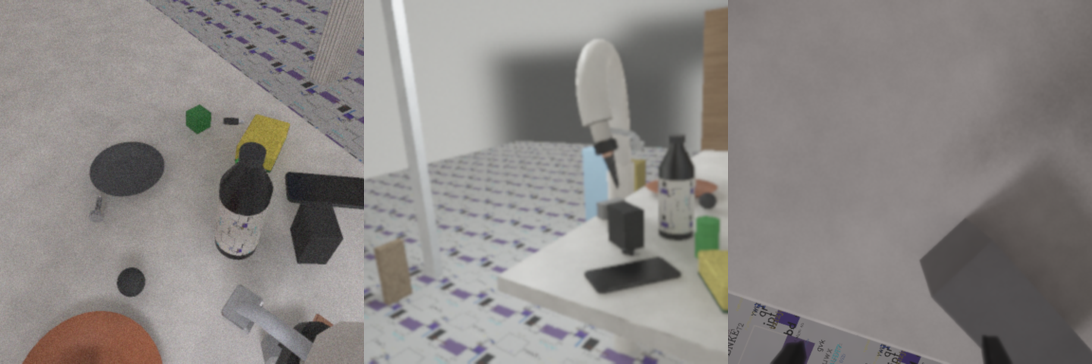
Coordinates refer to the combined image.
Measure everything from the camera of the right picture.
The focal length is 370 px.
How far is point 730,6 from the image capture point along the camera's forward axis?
131 millimetres

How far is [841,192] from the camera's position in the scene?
0.139 metres

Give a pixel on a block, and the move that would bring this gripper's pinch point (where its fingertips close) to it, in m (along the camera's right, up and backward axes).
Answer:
[998, 300], offset (0.029, 0.002, -0.022)

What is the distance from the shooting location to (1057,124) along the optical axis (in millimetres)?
142

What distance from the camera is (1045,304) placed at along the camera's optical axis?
0.357ft

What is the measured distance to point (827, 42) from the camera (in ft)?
0.440

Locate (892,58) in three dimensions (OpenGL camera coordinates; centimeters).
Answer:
(-0.6, 4.4, -13.6)

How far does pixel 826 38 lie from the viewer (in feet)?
0.439

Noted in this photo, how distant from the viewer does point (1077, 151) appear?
0.144 meters

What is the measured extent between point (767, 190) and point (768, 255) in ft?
0.077

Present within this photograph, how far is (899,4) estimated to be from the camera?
0.441 feet

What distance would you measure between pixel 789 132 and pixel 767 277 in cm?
5.3

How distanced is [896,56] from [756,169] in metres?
0.064

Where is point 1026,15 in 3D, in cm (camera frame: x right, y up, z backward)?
(4.4, 6.3, -13.8)
